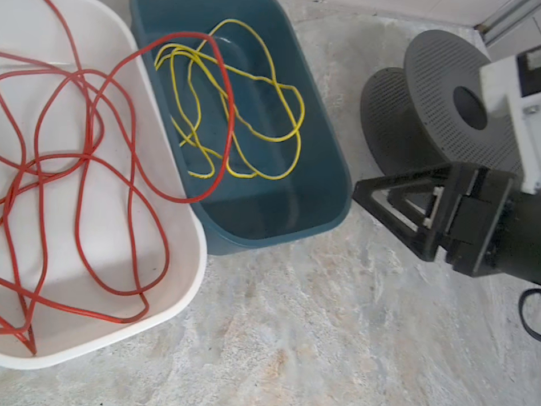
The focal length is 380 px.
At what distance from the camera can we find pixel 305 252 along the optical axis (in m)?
0.395

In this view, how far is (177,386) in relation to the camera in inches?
11.03

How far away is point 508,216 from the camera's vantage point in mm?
283

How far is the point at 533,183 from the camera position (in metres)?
0.293

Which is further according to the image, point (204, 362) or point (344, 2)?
point (344, 2)

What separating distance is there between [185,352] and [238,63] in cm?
28.6

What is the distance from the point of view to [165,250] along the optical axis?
306 millimetres

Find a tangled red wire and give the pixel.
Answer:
(71,163)

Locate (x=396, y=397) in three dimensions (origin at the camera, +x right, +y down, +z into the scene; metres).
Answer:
(0.115, 0.176, 0.393)

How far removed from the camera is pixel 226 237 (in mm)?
275

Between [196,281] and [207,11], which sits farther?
[207,11]

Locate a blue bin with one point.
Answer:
[278, 233]

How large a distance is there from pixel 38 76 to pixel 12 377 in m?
0.223

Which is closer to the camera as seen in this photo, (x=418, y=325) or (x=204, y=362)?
(x=204, y=362)

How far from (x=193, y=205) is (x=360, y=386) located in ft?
0.773

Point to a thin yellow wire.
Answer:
(237,115)

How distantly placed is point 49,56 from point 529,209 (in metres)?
0.361

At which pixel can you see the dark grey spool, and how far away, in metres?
(432, 92), 0.484 metres

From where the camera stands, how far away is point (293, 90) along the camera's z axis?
15.77 inches

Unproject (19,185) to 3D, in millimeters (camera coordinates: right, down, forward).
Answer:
(-193, -13, 261)

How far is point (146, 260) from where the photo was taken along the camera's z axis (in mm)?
295
